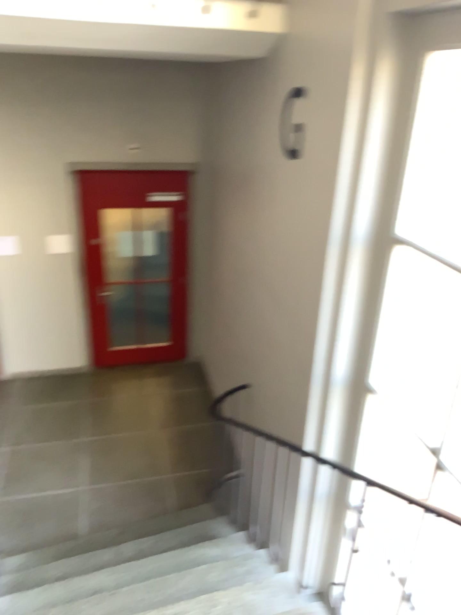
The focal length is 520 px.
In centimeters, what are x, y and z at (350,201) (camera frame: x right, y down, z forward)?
(60, -52, 260)

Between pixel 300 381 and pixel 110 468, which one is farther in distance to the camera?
pixel 110 468

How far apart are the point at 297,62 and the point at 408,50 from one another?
0.79 m

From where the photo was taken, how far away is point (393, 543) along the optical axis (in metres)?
2.53

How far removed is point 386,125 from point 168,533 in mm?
3114

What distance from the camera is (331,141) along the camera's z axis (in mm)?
2602

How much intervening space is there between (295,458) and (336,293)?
1261mm

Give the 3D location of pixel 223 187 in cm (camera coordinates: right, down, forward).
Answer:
(-8, -109, 479)

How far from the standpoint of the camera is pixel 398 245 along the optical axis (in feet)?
8.36

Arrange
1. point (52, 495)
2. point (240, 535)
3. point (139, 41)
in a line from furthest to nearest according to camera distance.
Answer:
point (52, 495) → point (240, 535) → point (139, 41)

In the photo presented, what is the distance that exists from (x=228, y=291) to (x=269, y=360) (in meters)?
1.16

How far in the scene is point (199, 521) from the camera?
412 cm

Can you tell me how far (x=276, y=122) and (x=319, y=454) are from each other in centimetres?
211

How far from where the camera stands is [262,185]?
373 centimetres

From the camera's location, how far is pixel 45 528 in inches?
159

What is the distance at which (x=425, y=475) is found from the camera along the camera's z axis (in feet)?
7.64

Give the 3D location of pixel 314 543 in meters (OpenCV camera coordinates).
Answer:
(0.56, 1.59, 3.48)

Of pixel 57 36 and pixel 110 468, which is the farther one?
pixel 110 468

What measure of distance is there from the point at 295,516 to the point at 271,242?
186 centimetres

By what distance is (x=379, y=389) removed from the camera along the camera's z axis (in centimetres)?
286

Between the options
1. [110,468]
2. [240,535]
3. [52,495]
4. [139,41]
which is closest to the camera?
[139,41]

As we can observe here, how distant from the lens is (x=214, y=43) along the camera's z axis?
3170 millimetres

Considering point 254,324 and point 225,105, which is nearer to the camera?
point 254,324
